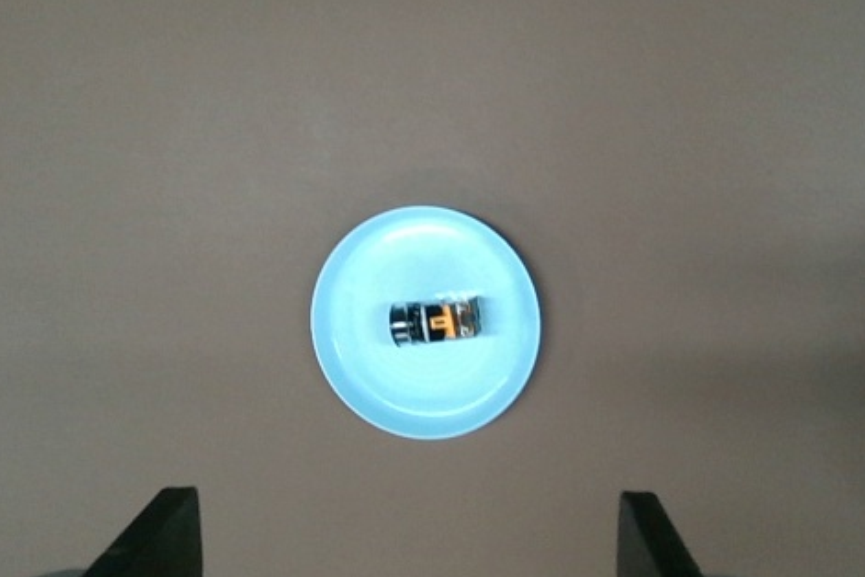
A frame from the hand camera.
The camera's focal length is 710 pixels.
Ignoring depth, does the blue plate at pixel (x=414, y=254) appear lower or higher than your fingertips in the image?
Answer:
Higher.
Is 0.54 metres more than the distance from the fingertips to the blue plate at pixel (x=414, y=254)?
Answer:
Yes.
